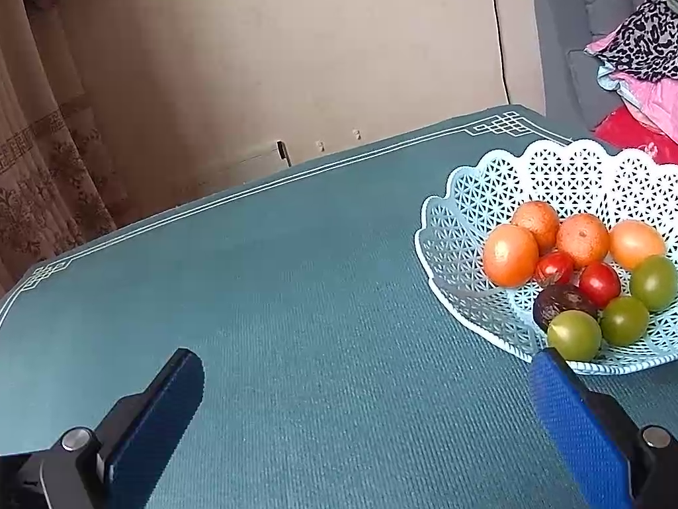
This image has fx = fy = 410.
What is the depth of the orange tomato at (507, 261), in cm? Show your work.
Real span ~ 3.9 cm
Opposite edges: (499, 285), (520, 227)
Span in the image = sqrt((520 - 499)**2 + (285 - 227)**2) = 62 px
Distance from the camera = focal length * real span / span in the image = 410 * 3.9 / 62 = 25.8 cm
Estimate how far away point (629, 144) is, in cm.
119.3
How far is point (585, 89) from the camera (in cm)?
132.8
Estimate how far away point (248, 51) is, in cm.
120.7
